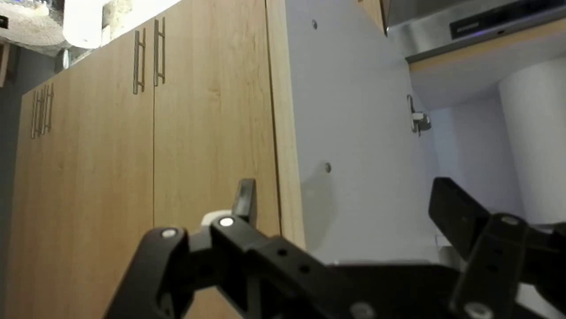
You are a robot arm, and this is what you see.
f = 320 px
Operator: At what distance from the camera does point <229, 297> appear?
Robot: 11 cm
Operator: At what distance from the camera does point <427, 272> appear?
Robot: 9 cm
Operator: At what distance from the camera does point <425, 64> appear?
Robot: 58 cm
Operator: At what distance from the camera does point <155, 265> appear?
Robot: 9 cm
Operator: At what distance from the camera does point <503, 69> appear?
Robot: 60 cm
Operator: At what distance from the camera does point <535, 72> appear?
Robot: 59 cm
